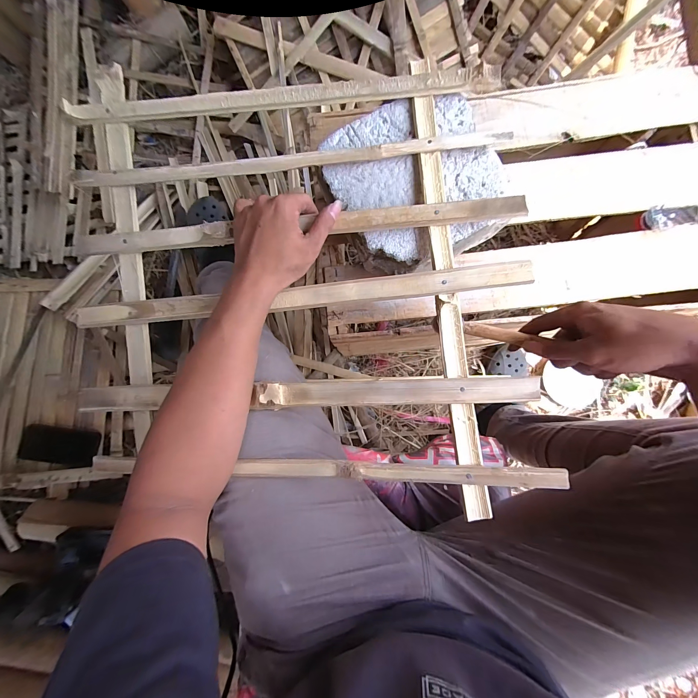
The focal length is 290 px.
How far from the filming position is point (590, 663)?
0.284m

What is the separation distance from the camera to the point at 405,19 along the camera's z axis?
24.49 inches

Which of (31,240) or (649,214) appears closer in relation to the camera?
(649,214)

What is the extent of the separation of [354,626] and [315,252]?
1.325 feet

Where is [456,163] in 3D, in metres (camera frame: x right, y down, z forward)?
(0.126, -0.217, 0.343)

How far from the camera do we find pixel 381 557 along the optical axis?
340 mm

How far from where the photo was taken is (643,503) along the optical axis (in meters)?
0.280

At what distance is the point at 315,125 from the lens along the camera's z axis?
1.531 feet

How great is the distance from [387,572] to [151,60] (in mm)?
1315

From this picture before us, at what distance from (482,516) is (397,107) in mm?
466

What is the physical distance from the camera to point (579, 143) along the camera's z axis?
0.431 m

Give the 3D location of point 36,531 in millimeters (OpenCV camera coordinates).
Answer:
(-711, 415, 665)

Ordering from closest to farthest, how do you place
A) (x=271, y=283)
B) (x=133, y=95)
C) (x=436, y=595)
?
(x=271, y=283)
(x=436, y=595)
(x=133, y=95)

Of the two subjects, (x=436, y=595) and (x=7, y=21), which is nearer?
(x=436, y=595)

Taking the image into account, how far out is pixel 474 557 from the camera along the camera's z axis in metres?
0.358

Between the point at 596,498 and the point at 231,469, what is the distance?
1.273 ft

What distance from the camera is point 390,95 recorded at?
34.5cm

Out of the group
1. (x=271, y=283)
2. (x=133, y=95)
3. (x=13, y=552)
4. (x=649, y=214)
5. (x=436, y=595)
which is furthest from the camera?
(x=133, y=95)

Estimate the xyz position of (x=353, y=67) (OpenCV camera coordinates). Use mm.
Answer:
(11, -649, 675)

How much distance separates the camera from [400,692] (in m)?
0.198

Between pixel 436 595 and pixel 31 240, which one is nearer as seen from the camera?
pixel 436 595

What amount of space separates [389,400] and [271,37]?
888 millimetres

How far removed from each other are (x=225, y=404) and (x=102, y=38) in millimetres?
1175
